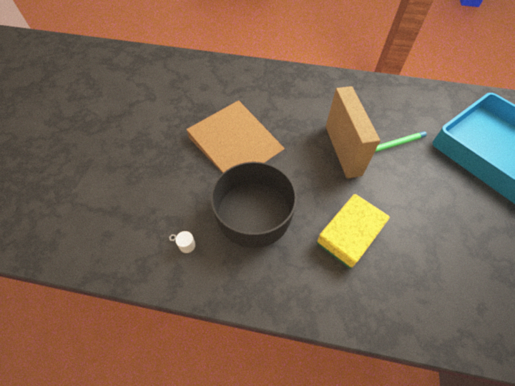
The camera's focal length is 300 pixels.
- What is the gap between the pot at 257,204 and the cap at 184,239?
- approx. 4.0 cm
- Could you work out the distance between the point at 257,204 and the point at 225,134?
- approx. 15.2 cm
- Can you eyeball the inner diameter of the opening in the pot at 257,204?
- approx. 11.6 cm
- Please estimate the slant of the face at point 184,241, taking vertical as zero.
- approx. 90°
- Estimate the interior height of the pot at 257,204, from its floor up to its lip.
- approx. 5.1 cm
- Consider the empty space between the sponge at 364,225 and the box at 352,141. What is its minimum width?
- approx. 4.9 cm
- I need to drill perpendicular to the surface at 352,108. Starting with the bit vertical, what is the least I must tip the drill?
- approx. 0°
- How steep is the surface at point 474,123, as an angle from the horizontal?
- approx. 0°
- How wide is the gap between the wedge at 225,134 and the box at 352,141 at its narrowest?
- approx. 8.8 cm
